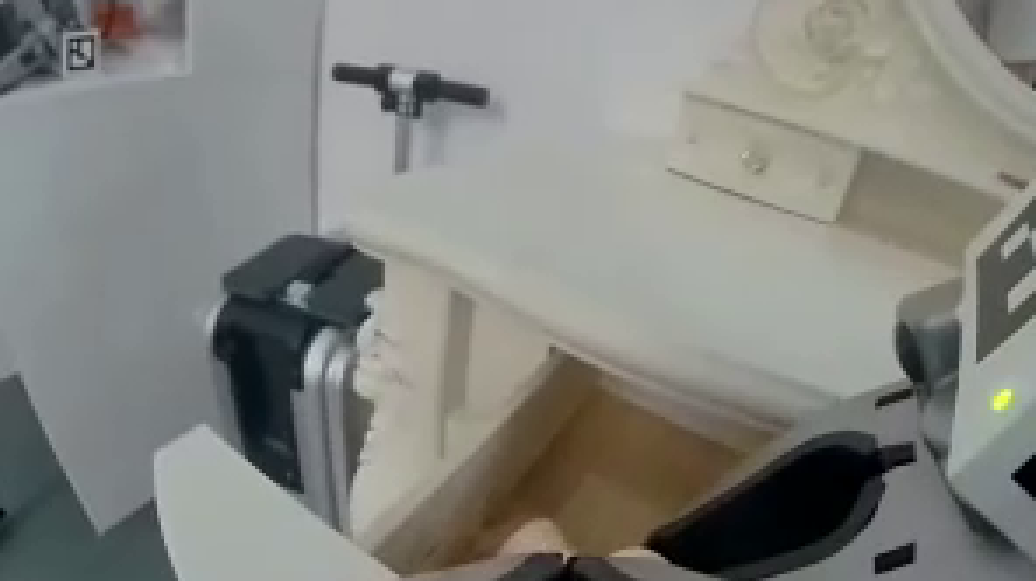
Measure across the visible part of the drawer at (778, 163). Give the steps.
Physical size: about 16.4 cm
Endpoints: (682, 131), (848, 187)
Size in pixels = sqrt((848 - 682)^2 + (187 - 131)^2) = 175 px
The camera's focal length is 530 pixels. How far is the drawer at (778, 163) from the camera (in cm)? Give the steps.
Depth = focal length * physical size / size in pixels = 530 * 16.4 / 175 = 49.7 cm
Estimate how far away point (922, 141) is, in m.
0.485
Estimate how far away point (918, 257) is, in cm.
44.2
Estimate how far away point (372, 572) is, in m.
0.150
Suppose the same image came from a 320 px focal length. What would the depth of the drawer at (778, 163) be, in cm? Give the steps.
Depth = focal length * physical size / size in pixels = 320 * 16.4 / 175 = 30.0 cm
